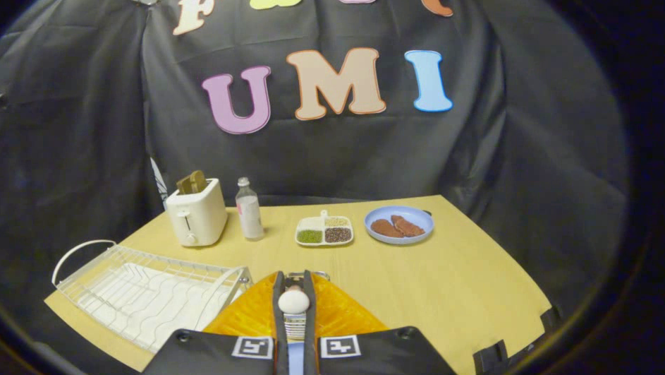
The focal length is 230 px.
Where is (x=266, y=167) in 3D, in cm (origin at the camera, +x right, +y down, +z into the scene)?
(-27.4, -9.9, 94.1)

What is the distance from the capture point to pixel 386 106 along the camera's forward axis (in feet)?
2.782

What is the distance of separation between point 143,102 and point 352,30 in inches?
45.91

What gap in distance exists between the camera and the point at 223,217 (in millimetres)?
696

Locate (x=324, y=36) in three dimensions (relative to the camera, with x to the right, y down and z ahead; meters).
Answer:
(-0.003, -0.712, 0.761)

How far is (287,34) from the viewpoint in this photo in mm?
755

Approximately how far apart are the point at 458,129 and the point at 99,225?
1610 mm

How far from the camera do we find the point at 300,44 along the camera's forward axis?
771 millimetres

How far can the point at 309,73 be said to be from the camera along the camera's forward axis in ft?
2.657

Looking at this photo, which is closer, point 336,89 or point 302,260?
point 302,260

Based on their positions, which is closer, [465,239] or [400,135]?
[465,239]

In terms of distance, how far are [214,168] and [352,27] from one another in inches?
37.63

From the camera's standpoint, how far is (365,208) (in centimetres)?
78.4

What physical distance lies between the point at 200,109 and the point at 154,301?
0.913m

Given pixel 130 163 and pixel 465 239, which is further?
pixel 130 163

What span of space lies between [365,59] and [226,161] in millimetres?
779

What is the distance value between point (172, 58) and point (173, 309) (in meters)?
1.237

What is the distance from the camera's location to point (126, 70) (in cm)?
69.4

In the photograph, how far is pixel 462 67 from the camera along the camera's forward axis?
77.4cm

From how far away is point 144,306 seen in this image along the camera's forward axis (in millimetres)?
299

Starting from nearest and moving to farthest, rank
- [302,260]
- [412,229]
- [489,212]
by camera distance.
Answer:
1. [302,260]
2. [412,229]
3. [489,212]

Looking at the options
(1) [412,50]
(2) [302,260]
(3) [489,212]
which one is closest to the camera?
(2) [302,260]

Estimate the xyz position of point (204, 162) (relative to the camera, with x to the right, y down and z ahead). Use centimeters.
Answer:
(-58.6, -13.2, 94.7)
